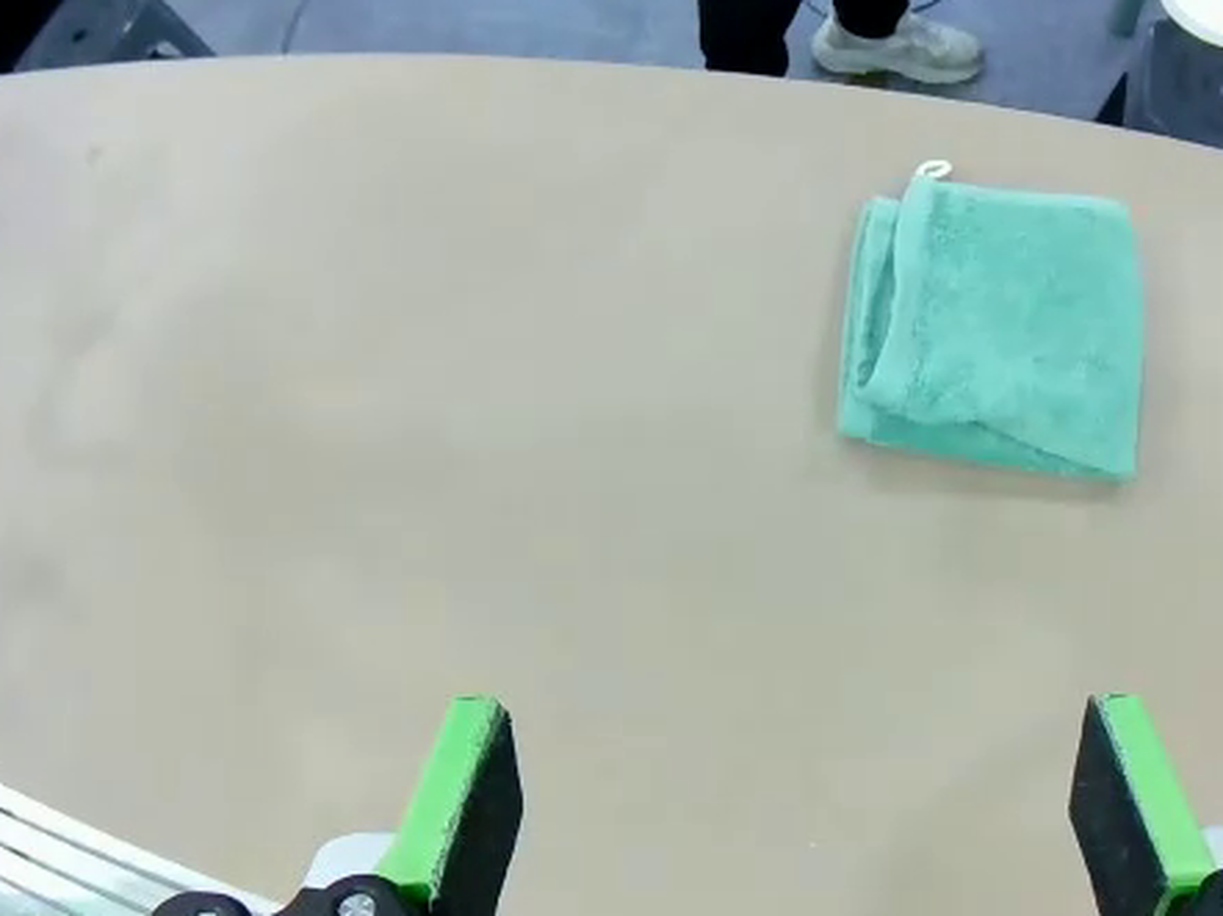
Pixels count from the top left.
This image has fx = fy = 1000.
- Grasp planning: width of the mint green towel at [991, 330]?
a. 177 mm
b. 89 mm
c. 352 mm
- a. 177 mm
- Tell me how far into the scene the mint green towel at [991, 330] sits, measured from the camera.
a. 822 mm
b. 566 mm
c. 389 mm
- b. 566 mm
